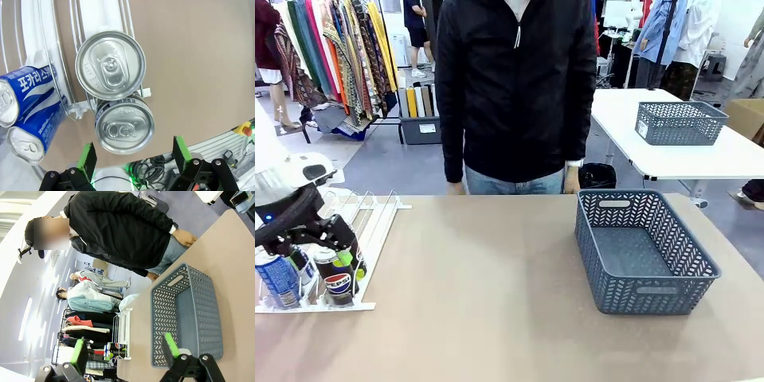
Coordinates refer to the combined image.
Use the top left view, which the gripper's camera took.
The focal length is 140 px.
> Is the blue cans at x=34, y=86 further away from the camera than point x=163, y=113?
no
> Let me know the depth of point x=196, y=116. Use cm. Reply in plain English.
Point x=196, y=116 sits 31.8 cm from the camera.
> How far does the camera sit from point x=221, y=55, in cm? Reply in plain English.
The camera sees point x=221, y=55 at a depth of 27.5 cm.
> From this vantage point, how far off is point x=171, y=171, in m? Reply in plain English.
In this image, the depth of point x=171, y=171 is roughly 0.548 m.
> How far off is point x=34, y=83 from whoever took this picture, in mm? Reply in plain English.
Seen from the camera, point x=34, y=83 lies at a depth of 145 mm.
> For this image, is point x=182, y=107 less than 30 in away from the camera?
yes
